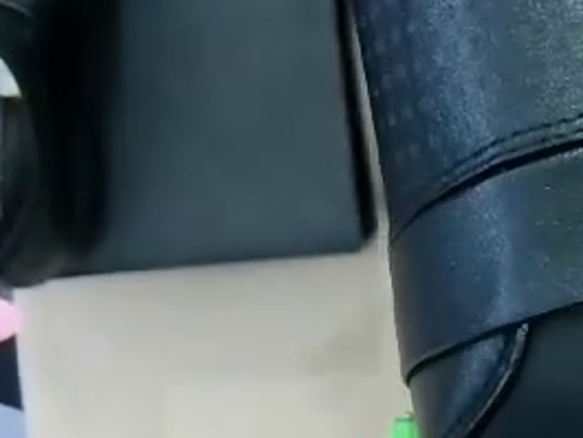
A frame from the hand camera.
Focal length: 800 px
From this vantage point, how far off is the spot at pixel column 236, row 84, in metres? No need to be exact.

0.39 m.

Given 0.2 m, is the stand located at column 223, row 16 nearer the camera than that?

No.

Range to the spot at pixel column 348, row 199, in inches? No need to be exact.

15 in.

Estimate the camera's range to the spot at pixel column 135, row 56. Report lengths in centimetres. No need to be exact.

40 cm.

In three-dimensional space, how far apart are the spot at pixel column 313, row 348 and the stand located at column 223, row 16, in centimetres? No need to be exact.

19 cm.

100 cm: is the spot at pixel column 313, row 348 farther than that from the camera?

No.

